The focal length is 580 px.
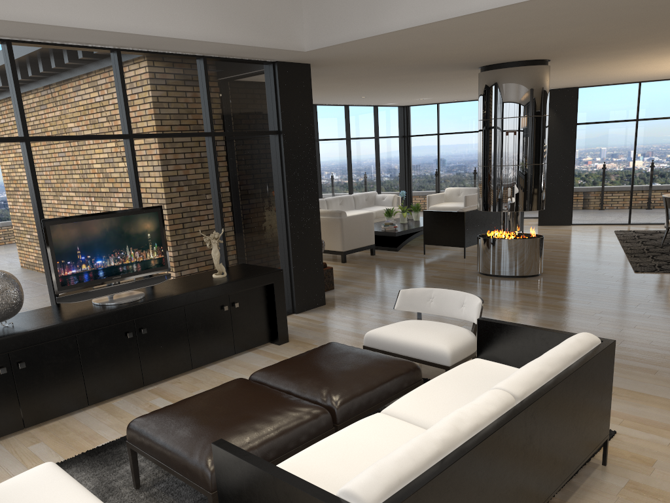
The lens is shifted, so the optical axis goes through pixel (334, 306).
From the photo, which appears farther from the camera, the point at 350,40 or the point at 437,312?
the point at 350,40

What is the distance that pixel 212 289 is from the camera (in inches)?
196

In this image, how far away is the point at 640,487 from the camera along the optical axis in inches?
120

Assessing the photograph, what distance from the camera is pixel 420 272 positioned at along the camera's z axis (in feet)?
28.0

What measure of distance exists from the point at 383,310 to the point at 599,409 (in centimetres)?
375

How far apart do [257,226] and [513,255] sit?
11.7ft

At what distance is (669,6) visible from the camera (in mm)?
4479

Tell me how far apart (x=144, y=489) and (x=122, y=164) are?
300cm

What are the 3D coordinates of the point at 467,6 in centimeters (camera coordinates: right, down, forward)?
(99, -225, 433)

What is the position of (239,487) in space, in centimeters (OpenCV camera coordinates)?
(-36, 68, 217)

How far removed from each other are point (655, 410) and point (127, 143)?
4661 millimetres

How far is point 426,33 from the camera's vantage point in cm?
501

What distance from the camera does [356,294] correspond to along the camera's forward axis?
746 centimetres

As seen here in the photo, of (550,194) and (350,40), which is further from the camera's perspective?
(550,194)

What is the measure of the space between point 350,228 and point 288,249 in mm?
3157

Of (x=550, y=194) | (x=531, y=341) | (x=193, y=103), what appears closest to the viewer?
(x=531, y=341)

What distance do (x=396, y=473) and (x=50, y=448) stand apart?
115 inches

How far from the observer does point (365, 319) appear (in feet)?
20.8

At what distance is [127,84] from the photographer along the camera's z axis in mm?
5002

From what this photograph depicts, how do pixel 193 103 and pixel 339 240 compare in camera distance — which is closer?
pixel 193 103

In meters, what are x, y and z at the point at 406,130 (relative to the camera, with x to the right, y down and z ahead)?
(1.74, -4.26, 13.99)

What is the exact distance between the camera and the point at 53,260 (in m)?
4.29

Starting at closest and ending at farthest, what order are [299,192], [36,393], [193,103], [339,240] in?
[36,393] < [193,103] < [299,192] < [339,240]
